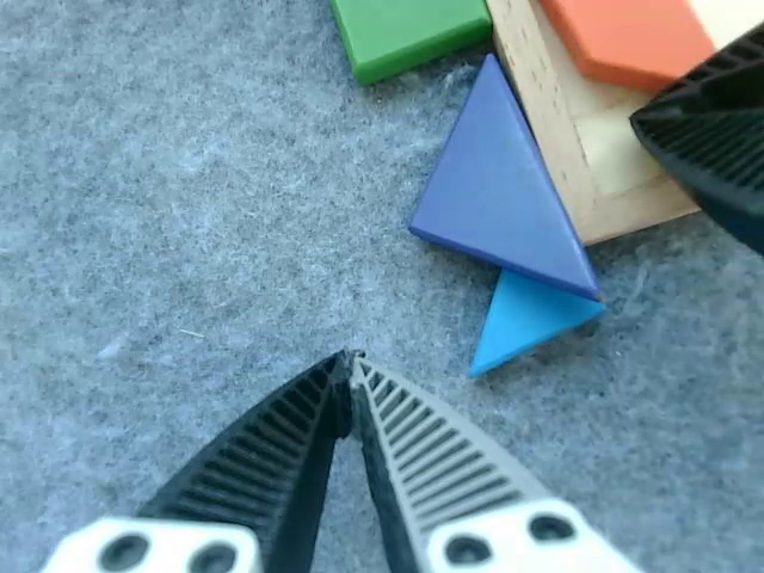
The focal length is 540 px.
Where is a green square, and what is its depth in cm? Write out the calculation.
Location: (406, 30)
Opposite edges: (344, 42), (490, 42)
Span in pixels = 490 - 344 = 146 px
Real span ~ 3.7 cm
Distance = focal length * real span / span in pixels = 540 * 3.7 / 146 = 13.7 cm
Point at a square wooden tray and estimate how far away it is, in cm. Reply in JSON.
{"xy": [598, 160], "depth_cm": 12.5}
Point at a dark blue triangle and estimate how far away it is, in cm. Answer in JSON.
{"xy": [506, 190], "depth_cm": 12.0}
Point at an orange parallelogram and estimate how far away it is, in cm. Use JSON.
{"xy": [632, 35], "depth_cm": 12.2}
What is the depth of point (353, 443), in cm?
13.4
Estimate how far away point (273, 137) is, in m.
0.145
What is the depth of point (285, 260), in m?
0.142
